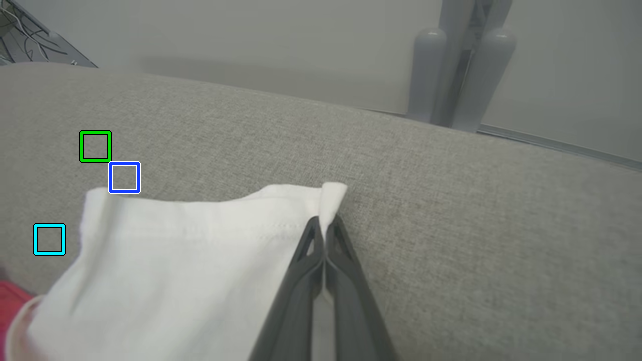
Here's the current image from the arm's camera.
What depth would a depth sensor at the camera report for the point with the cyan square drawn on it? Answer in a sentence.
The range from the camera to the point with the cyan square drawn on it is 13.9 cm.
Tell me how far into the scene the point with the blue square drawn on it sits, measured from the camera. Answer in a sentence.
From the lens, the point with the blue square drawn on it is about 15.2 cm away.
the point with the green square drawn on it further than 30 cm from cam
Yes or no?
no
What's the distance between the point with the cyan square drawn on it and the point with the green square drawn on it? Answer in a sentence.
A string stretched from the point with the cyan square drawn on it to the point with the green square drawn on it would measure 7.1 cm.
